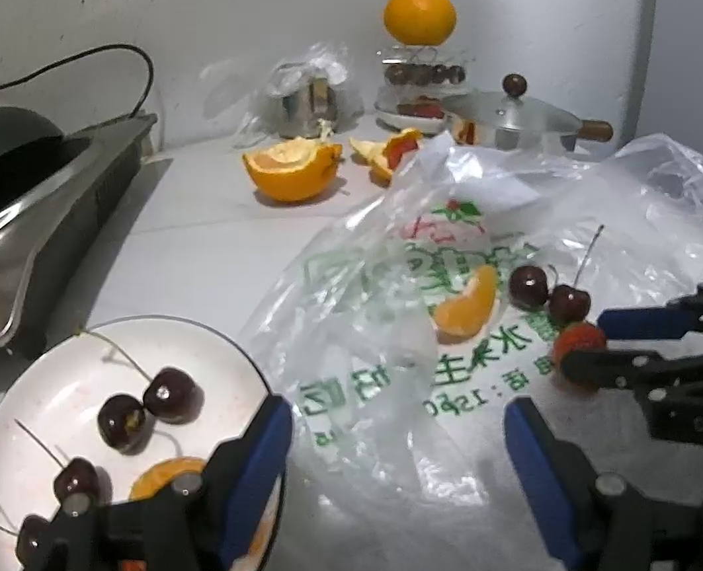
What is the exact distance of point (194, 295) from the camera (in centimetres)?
27.8

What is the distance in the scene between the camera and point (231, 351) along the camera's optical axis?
187 millimetres

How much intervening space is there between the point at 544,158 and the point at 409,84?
1.113 ft

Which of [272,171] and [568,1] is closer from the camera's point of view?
[272,171]

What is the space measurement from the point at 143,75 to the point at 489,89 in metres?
0.590

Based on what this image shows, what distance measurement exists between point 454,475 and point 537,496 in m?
0.091

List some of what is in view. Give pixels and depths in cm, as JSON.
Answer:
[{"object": "whole orange", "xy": [419, 15], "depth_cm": 42.1}, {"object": "strawberry", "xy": [580, 339], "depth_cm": 18.4}, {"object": "white plate", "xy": [61, 392], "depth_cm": 18.8}]

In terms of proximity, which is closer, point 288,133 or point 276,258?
point 276,258

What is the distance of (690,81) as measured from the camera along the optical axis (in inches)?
15.07

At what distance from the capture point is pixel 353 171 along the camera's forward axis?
0.436 meters

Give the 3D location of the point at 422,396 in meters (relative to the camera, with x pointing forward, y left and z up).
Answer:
(0.198, -0.036, -0.056)

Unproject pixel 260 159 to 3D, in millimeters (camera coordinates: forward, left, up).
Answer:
(358, 85, 116)

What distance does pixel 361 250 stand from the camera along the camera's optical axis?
231mm

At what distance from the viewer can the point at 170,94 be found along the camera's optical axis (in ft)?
1.753

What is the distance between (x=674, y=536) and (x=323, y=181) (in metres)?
0.354

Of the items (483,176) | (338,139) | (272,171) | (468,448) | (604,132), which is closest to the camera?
(468,448)

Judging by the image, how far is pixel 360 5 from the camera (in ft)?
1.711

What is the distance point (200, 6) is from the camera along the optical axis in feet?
1.525
